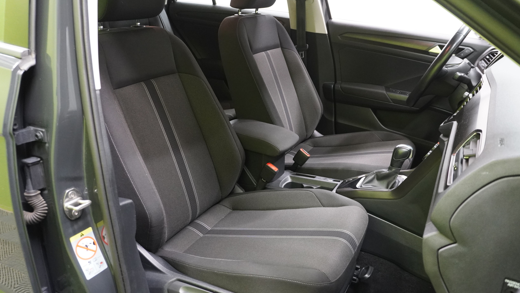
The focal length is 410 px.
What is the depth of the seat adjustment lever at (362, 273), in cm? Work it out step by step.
Endpoints: (353, 273), (372, 273)
Physical size: about 5.0 cm
Size in the image = 372 - 353 = 19 px
Depth = focal length * physical size / size in the image = 410 * 5.0 / 19 = 107.9 cm
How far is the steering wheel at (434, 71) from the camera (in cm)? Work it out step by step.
Endpoints: (466, 26), (407, 105)
Physical size: about 35.9 cm
Size in the image = sqrt((466 - 407)^2 + (105 - 26)^2) = 99 px
Depth = focal length * physical size / size in the image = 410 * 35.9 / 99 = 148.7 cm
